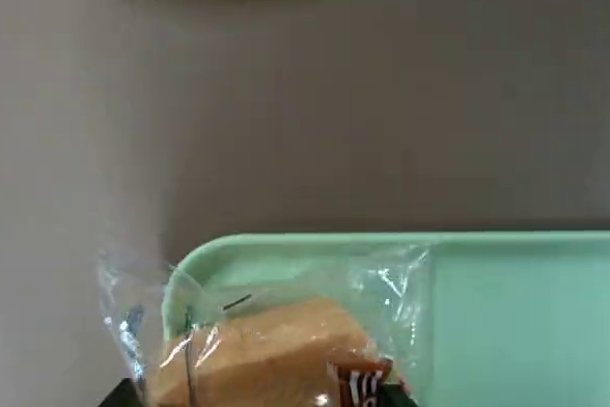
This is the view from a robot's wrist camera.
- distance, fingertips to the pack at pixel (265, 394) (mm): 29
